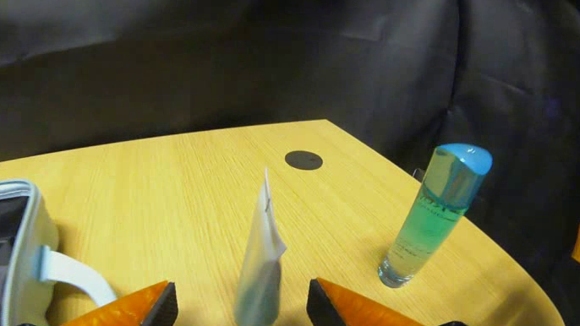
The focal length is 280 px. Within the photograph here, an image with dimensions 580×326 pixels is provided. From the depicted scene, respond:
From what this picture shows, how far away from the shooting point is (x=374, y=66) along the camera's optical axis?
46.6cm

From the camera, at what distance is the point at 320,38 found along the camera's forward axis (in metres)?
0.404

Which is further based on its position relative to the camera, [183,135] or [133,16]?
[183,135]

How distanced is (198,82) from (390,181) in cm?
31.4

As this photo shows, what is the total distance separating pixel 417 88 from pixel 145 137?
0.528 m

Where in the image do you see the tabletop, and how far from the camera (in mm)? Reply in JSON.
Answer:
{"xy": [183, 203], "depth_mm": 263}

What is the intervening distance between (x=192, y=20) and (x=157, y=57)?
76 mm

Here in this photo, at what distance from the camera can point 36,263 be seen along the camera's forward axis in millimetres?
110

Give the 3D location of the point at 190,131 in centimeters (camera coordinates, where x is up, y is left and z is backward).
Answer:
(5.9, 15.7, -40.3)

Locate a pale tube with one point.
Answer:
(260,270)

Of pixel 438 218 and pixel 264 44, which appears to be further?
pixel 264 44

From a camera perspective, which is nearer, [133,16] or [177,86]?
[133,16]

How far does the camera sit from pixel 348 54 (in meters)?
0.444

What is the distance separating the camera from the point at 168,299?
0.361 feet

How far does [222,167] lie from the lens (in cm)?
33.1

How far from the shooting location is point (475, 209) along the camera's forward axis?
1.751ft

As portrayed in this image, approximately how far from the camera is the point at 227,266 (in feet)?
0.668

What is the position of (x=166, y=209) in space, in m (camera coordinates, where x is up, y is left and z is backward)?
(-0.054, 0.126, -0.252)

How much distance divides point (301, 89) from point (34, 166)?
460 millimetres
